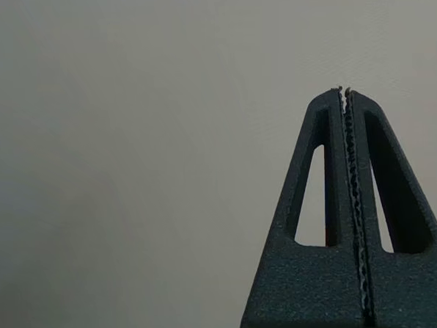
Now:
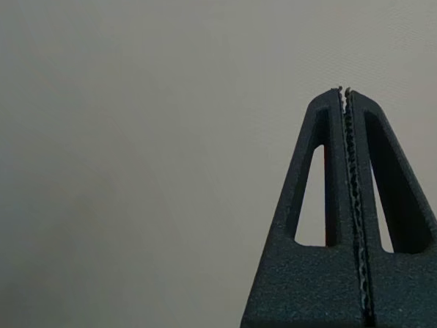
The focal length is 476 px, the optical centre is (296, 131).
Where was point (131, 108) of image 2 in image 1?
[131, 109]
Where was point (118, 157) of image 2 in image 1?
[118, 157]
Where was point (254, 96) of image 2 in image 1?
[254, 97]
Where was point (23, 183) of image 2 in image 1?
[23, 184]
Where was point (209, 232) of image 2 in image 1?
[209, 232]
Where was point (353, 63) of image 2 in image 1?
[352, 64]
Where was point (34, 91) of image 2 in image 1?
[34, 91]
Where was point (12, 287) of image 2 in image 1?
[13, 287]
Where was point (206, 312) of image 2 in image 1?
[206, 312]
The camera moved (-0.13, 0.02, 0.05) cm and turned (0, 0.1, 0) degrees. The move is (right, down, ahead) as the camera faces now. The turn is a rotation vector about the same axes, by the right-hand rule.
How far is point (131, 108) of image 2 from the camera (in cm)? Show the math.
In image 1: (131, 109)
Lens distortion: small
With the camera's turn undone = (131, 109) rotated by (0, -0.1, 0) degrees = (130, 109)
Shift in x = 130 − 131 = -1 px, too small to triangulate
Depth by eye ≈ 48.8 cm
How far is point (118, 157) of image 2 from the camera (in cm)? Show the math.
In image 1: (118, 157)
Lens distortion: small
With the camera's turn undone = (118, 157) rotated by (0, -0.1, 0) degrees = (117, 157)
Shift in x = 117 − 118 = -1 px, too small to triangulate
Depth by eye ≈ 52.7 cm
